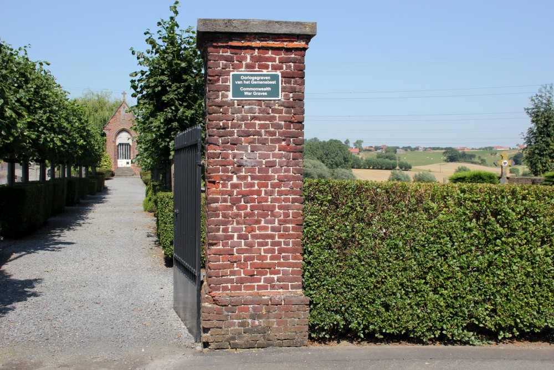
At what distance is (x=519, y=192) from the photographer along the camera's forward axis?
5.77 meters

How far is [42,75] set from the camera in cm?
1850

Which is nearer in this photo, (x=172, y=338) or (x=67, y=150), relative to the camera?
(x=172, y=338)

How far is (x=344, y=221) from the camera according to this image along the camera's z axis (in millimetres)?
5730

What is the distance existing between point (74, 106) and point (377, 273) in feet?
82.6

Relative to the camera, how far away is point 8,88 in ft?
39.0

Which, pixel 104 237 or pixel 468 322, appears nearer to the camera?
pixel 468 322

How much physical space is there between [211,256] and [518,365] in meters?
3.33

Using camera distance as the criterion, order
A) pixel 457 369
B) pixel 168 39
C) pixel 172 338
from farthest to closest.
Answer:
pixel 168 39 > pixel 172 338 > pixel 457 369

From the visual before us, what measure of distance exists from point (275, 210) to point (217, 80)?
4.90 feet

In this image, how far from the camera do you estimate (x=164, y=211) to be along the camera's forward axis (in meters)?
10.6

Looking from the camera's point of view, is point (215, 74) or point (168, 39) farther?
point (168, 39)

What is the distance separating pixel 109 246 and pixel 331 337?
28.3 ft

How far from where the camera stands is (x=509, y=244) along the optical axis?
5703 mm

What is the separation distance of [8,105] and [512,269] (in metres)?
9.91

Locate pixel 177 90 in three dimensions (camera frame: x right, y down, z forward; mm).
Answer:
(-2366, -2229, 12422)

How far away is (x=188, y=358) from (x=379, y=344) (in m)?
2.12

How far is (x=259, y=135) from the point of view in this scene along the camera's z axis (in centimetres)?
553

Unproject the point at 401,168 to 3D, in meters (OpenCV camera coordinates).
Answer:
(16.08, -2.08, 67.88)

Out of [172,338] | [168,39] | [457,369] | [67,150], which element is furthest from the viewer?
[67,150]

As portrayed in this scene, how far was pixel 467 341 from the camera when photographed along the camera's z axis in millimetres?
5980

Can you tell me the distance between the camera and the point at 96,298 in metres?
8.12

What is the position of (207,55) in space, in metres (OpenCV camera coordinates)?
(-0.73, -1.36, 5.54)
